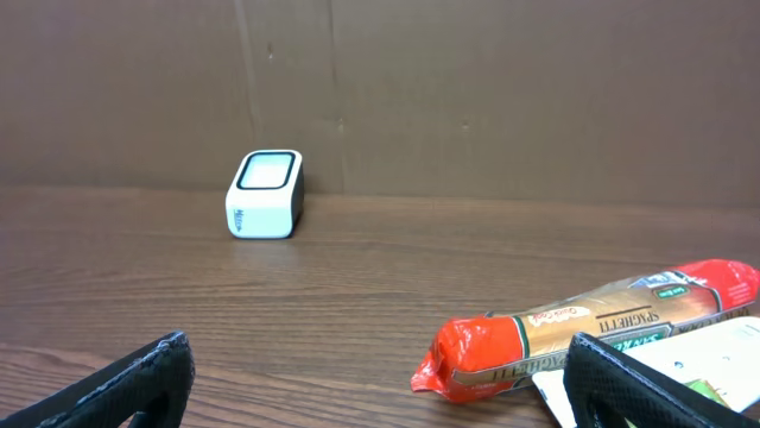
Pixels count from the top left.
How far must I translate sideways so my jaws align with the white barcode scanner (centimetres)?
Left by 15.2 centimetres.
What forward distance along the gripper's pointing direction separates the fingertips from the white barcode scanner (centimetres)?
40.1 centimetres.
